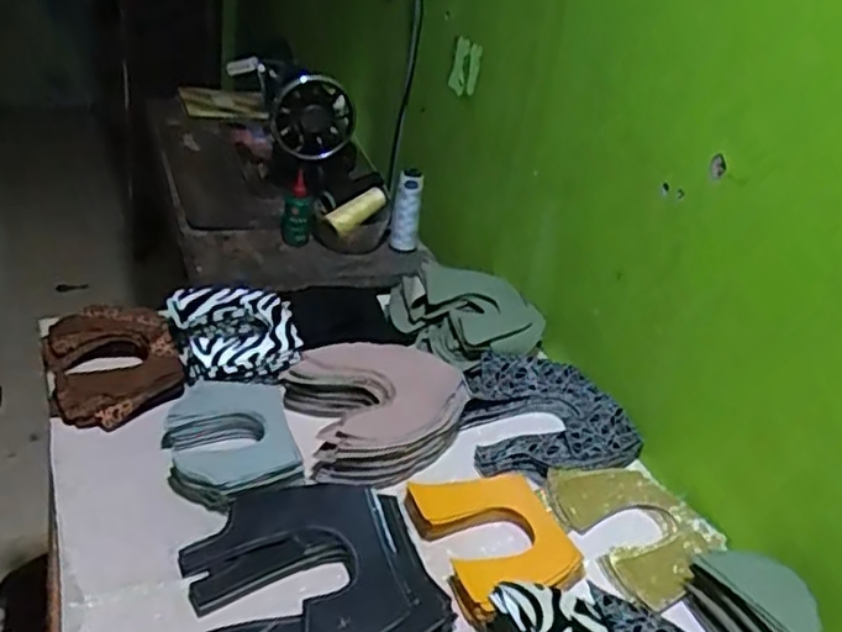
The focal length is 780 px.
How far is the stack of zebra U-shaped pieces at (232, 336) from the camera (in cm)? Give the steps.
Opposite edges: (172, 338), (302, 339)
Real span ≈ 15.3 cm
Span in the image = √((302 − 172)² + (339 − 338)²) = 130 px
Distance = focal length × real span / span in the image = 780 × 15.3 / 130 = 91.8 cm
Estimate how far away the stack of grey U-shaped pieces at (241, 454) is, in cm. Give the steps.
Opposite edges: (161, 448), (298, 448)
Real span ≈ 13.7 cm
Span in the image = 298 − 161 = 137 px
Distance = focal length × real span / span in the image = 780 × 13.7 / 137 = 78.0 cm
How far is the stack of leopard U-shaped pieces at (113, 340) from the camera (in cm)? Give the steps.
Opposite edges: (44, 366), (183, 366)
Real span ≈ 15.8 cm
Span in the image = 183 − 44 = 139 px
Distance = focal length × real span / span in the image = 780 × 15.8 / 139 = 88.7 cm
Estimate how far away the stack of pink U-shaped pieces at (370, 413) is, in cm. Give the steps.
Opposite edges: (283, 397), (469, 397)
Real span ≈ 20.4 cm
Span in the image = 469 − 283 = 186 px
Distance = focal length × real span / span in the image = 780 × 20.4 / 186 = 85.5 cm
